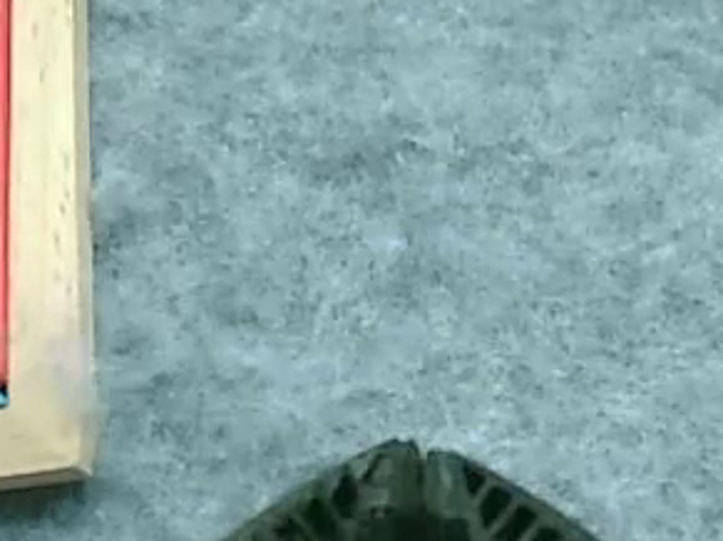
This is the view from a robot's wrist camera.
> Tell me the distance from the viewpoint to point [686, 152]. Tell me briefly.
The range from the camera to point [686, 152] is 17.5 cm.
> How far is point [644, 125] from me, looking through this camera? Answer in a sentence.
From where the picture was taken, point [644, 125] is about 17.7 cm away.
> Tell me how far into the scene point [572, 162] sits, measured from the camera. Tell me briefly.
Measured from the camera, point [572, 162] is 17.5 cm away.
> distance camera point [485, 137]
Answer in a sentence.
The distance from the camera to point [485, 137] comes out to 17.8 cm.
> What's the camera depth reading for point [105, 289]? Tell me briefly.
The distance from the camera to point [105, 289] is 17.2 cm.
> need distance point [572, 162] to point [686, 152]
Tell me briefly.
The distance from point [572, 162] to point [686, 152] is 1.9 cm.
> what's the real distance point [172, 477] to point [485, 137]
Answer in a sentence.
The actual distance between point [172, 477] and point [485, 137] is close to 7.0 cm.
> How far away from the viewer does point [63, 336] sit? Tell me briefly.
The camera is separated from point [63, 336] by 16.1 cm.
